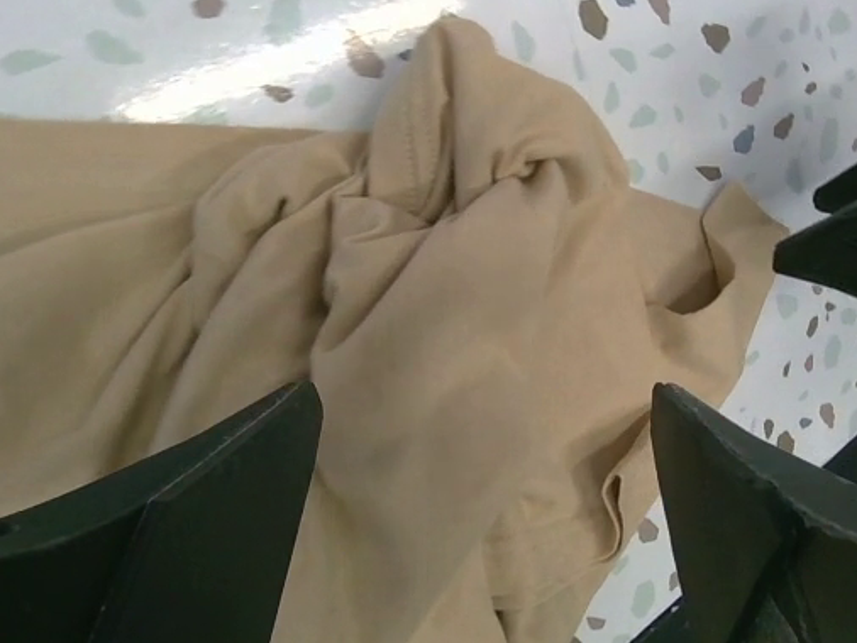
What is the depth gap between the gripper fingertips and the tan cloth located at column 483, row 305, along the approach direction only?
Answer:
5.3 cm
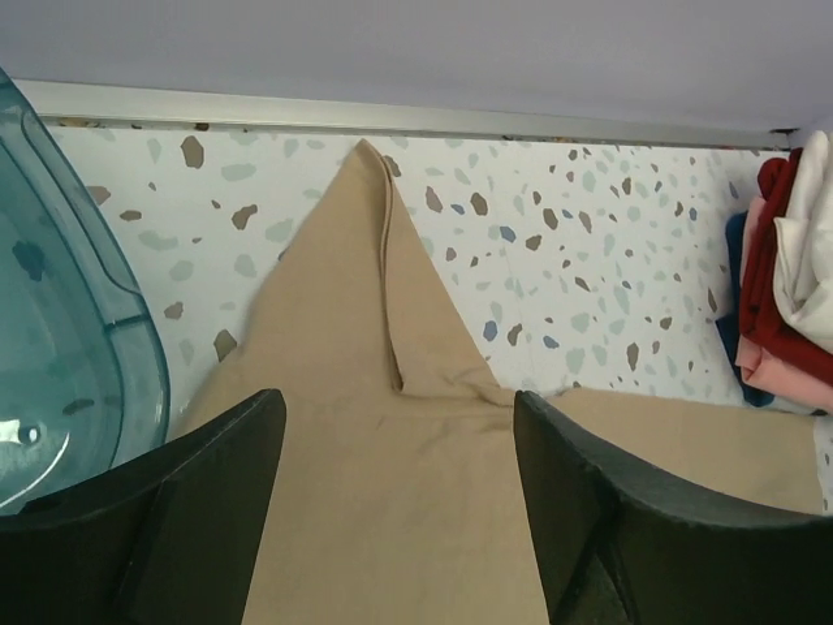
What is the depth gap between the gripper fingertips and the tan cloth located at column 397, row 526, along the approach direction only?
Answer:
3.1 cm
